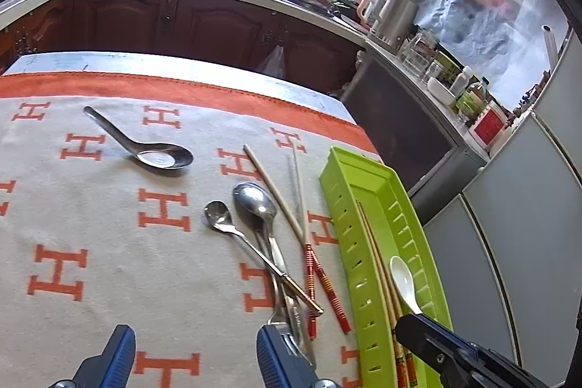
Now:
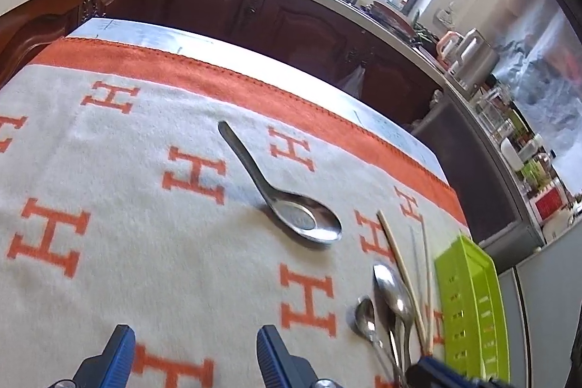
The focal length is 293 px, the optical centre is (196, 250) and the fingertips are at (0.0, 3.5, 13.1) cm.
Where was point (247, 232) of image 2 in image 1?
[117, 174]
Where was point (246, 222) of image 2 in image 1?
[117, 168]
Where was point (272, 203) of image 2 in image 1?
[136, 153]
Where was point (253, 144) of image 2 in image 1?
[128, 120]
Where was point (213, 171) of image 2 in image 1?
[95, 143]
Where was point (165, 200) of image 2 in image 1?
[61, 165]
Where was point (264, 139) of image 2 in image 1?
[138, 115]
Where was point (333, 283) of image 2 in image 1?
[188, 198]
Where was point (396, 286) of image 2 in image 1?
[257, 195]
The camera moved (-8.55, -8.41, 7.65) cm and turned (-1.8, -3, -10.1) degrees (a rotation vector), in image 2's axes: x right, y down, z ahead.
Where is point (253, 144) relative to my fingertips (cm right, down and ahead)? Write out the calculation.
Same point in image 1: (128, 120)
Lens distortion: too large to triangulate
Depth ≈ 24.3 cm
Right of the camera ≈ 5.0 cm
Down from the camera ≈ -9.4 cm
Offset = (right, down, depth) − fingertips = (5.0, -9.4, 24.3) − (0.0, 3.5, 13.1) = (5.0, -12.9, 11.2) cm
Between the fingers? no
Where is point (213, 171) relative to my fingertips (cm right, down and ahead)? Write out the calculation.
Same point in image 1: (95, 143)
Lens distortion: too large to triangulate
Depth ≈ 21.6 cm
Right of the camera ≈ 1.2 cm
Down from the camera ≈ -6.0 cm
Offset = (right, down, depth) − fingertips = (1.2, -6.0, 21.6) − (0.0, 3.5, 13.1) = (1.2, -9.5, 8.5) cm
Between the fingers? no
